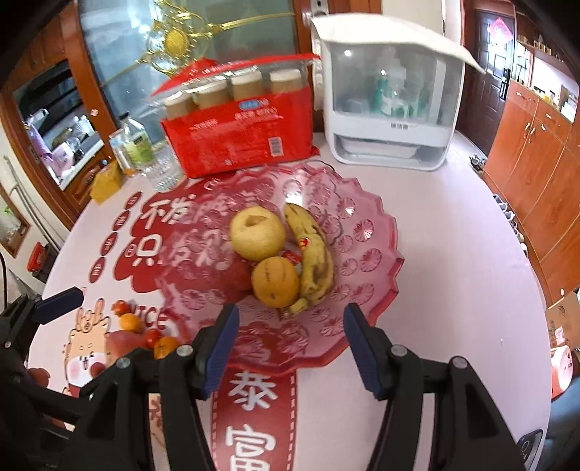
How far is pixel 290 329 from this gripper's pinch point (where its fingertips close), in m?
0.093

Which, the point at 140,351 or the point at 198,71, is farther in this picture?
the point at 198,71

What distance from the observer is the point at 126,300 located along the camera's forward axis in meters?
0.279

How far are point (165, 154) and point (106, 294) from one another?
1.198ft

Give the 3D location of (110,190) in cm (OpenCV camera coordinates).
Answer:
(-53.3, -17.3, 47.4)

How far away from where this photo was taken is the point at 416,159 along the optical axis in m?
0.371

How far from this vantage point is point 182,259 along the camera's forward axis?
24.8cm

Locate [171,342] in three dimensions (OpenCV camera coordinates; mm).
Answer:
(-136, 106, 210)

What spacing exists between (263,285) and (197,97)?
34.8cm

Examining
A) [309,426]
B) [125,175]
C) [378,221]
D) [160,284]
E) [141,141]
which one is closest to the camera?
[309,426]

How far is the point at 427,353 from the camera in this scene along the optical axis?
0.650ft

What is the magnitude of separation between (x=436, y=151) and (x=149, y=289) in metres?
0.567

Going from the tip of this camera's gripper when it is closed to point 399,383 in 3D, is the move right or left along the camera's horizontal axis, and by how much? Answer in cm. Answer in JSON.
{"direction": "right", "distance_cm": 3.6}

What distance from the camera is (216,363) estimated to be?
7.7cm

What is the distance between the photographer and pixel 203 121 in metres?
0.324

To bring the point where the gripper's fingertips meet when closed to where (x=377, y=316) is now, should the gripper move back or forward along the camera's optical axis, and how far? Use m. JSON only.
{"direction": "forward", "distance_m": 0.040}

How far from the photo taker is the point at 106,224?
407 millimetres

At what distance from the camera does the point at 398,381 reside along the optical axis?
60mm

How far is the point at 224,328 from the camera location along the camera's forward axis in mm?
94

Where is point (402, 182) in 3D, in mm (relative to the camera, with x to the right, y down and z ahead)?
(208, -126, 364)

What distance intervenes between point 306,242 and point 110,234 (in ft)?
1.471

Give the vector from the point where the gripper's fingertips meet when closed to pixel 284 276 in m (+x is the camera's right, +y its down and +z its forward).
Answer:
(-0.007, -0.009, 0.090)

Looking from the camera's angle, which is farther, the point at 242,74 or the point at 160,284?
the point at 242,74

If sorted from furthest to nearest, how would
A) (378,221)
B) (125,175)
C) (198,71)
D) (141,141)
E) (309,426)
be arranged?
1. (125,175)
2. (141,141)
3. (198,71)
4. (378,221)
5. (309,426)

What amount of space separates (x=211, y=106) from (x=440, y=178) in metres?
0.459

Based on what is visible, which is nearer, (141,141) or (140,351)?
(140,351)

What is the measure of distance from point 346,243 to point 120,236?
1.457ft
